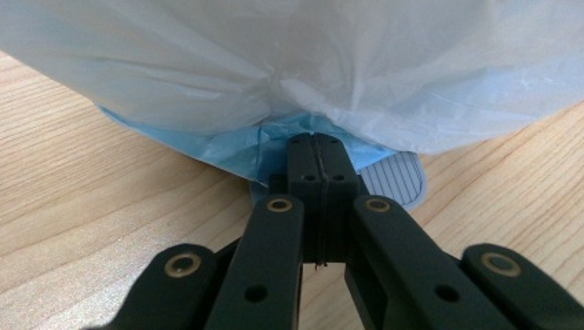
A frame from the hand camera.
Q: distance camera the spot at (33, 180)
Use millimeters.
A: about 121 mm
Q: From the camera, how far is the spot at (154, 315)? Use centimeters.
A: about 5 cm
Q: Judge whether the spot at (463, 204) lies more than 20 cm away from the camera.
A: no
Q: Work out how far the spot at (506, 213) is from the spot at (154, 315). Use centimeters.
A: about 14 cm
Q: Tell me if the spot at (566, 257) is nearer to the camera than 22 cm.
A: yes
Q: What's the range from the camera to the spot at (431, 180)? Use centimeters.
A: about 13 cm
